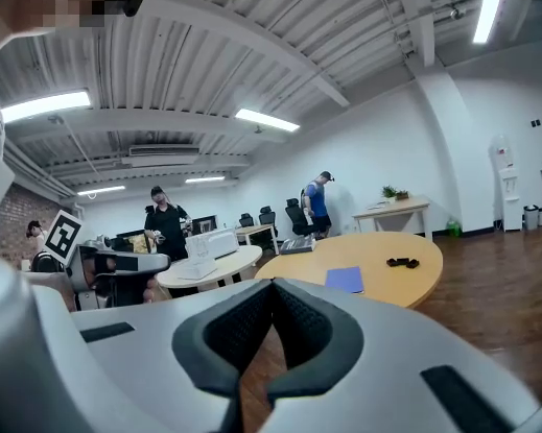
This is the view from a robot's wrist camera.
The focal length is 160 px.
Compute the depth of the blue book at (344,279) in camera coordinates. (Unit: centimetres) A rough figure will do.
62 cm

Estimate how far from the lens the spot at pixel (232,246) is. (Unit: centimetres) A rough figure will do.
158 cm

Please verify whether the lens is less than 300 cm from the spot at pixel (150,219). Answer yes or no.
yes

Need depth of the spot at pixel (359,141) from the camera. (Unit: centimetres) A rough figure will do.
253 cm

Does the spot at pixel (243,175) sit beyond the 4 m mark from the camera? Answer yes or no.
yes

